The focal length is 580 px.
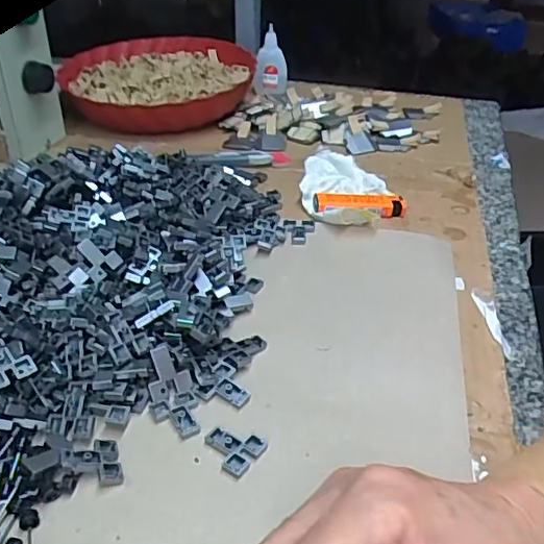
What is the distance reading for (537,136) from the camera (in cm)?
234.8

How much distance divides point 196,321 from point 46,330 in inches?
3.77

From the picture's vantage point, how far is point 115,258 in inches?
16.59

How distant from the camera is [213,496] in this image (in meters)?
0.29

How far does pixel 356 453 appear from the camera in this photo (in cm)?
32.2

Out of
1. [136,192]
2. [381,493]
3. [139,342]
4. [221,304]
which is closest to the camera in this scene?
[381,493]

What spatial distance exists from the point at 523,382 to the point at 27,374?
0.30 meters

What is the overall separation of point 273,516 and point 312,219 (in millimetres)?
278

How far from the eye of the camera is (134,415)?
13.17 inches

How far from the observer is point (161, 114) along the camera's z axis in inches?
25.04

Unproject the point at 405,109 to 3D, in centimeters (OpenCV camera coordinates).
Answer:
(17.0, -20.6, 73.5)

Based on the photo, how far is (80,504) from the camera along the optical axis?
28.8cm

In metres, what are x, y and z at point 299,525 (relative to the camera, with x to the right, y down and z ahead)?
(0.010, 0.093, 0.215)

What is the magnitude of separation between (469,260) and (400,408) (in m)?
0.17

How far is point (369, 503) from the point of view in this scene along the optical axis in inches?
7.97

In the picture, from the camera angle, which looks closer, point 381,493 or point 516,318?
point 381,493

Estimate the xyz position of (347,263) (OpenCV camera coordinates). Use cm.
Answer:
(6.0, -0.7, 45.9)

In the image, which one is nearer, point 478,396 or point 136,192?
point 478,396

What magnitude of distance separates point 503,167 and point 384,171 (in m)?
0.14

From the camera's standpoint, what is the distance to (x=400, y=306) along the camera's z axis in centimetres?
41.9

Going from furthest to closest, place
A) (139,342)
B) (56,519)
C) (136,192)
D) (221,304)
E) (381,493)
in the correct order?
(136,192)
(221,304)
(139,342)
(56,519)
(381,493)

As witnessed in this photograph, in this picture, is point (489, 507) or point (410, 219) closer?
point (489, 507)

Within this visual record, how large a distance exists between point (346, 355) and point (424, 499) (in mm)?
172
